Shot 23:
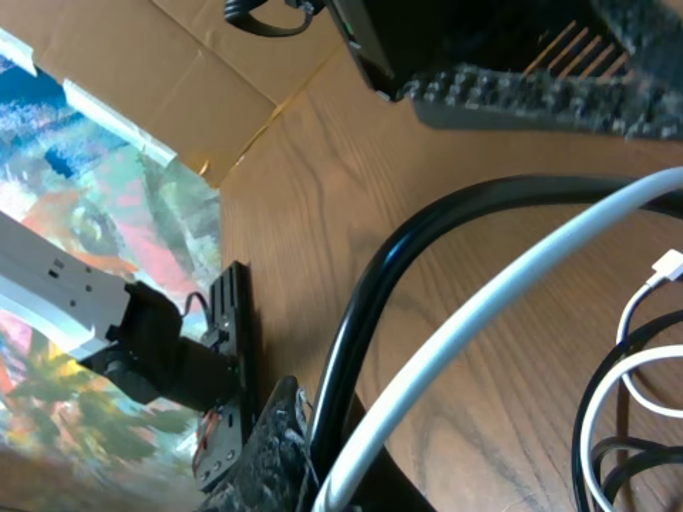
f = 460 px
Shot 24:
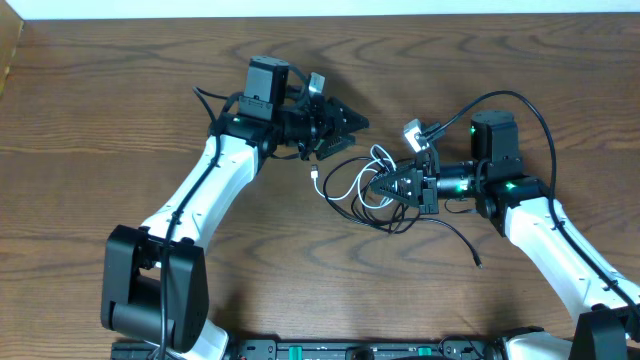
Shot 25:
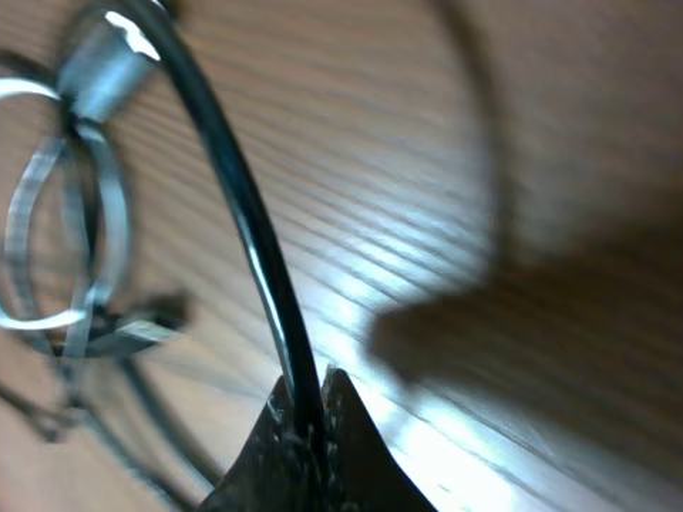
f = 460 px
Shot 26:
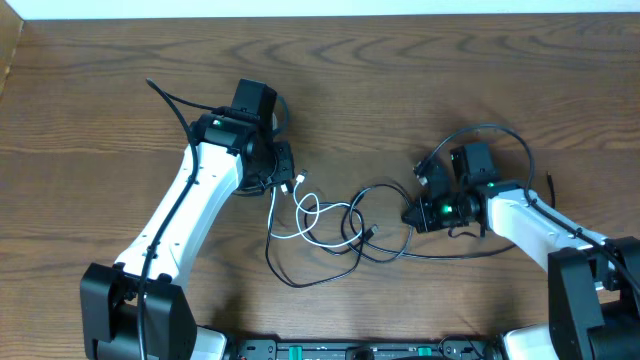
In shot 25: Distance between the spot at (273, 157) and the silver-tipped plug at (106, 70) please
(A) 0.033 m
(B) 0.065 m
(B)
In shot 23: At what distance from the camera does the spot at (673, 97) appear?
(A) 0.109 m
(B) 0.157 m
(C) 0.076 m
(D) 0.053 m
(A)
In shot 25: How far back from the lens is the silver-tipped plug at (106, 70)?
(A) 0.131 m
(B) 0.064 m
(A)
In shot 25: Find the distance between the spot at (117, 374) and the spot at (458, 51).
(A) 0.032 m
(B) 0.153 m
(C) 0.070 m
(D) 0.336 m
(B)
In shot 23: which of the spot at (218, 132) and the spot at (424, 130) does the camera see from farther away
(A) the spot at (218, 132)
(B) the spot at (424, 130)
(A)
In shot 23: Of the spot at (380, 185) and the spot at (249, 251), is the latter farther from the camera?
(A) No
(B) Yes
(B)
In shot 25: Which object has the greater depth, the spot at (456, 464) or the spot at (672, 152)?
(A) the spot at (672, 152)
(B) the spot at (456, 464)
(B)
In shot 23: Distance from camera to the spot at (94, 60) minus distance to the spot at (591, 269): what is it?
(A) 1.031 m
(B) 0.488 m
(B)
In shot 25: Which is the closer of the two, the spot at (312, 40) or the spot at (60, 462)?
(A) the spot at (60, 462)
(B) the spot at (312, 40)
(B)
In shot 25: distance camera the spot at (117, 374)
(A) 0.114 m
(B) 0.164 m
(B)
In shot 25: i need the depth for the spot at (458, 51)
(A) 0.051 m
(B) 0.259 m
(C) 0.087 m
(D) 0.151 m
(C)
